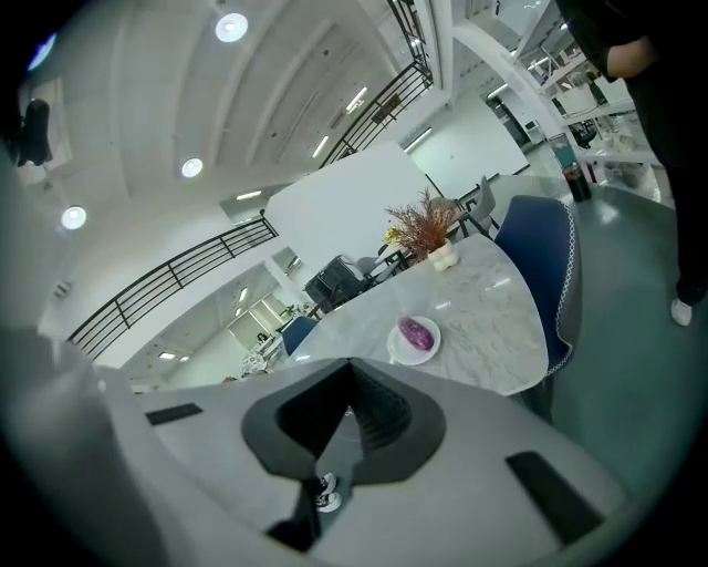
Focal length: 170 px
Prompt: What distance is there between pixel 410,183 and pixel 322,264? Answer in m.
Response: approx 3.14m

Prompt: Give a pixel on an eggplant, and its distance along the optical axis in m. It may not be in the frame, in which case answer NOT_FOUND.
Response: 418,333, 0.34m

